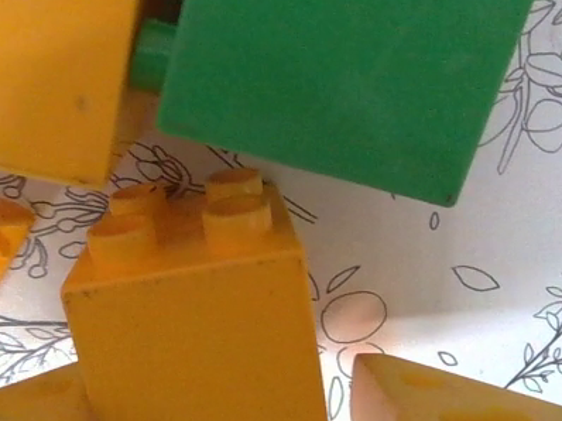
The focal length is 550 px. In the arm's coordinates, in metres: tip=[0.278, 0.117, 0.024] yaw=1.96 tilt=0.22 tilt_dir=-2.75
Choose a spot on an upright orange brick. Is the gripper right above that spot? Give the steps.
Upright orange brick: at (199, 359)
Going straight down, the gripper lands at: (237, 383)
Offset right in the picture ≈ -0.005 m
Offset up in the picture ≈ 0.016 m
Picture right, in the arm's axes = (cos(yaw), sin(yaw)) = (cos(1.96), sin(1.96)) = (-0.379, 0.925)
Picture up, in the arm's axes = (-sin(yaw), cos(yaw)) = (-0.925, -0.379)
Move = offset right × picture right + offset up × picture up = -0.005 × (-0.379, 0.925) + 0.016 × (-0.925, -0.379) = (-0.013, -0.011) m
New position = tip + move = (0.278, 0.117) + (-0.013, -0.011) = (0.265, 0.106) m
Length of the move = √((-0.013)² + (-0.011)²) = 0.017 m
Lined up (within 0.02 m)? 0.017 < 0.02, so yes
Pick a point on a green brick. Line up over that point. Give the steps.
Green brick: at (339, 20)
Going straight down, the gripper lands at: (237, 383)
Offset right in the picture ≈ 0.012 m
Offset up in the picture ≈ 0.058 m
Picture right, in the arm's axes = (cos(yaw), sin(yaw)) = (cos(1.96), sin(1.96)) = (-0.379, 0.925)
Picture up, in the arm's axes = (-sin(yaw), cos(yaw)) = (-0.925, -0.379)
Move = offset right × picture right + offset up × picture up = 0.012 × (-0.379, 0.925) + 0.058 × (-0.925, -0.379) = (-0.058, -0.011) m
New position = tip + move = (0.278, 0.117) + (-0.058, -0.011) = (0.220, 0.106) m
Length of the move = √((-0.058)² + (-0.011)²) = 0.059 m
Lined up before the move (within 0.02 m)? 0.059 ≥ 0.02, so no
